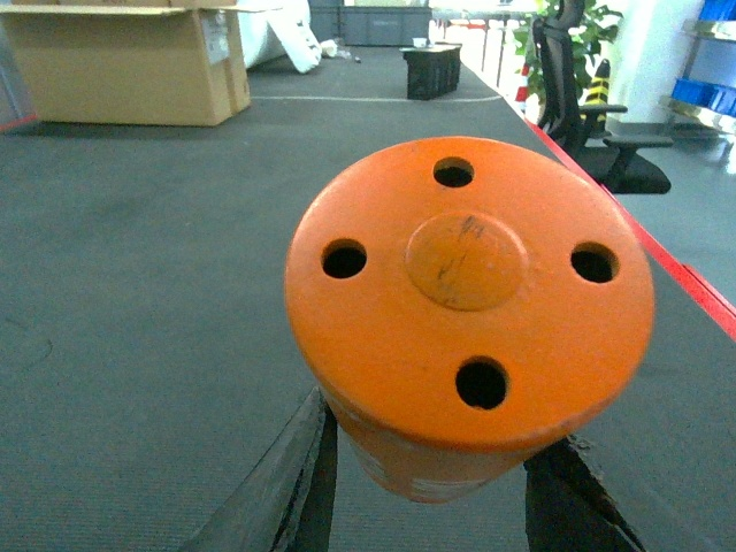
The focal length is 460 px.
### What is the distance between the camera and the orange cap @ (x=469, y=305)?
About 63 millimetres.

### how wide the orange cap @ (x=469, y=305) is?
About 50 millimetres.

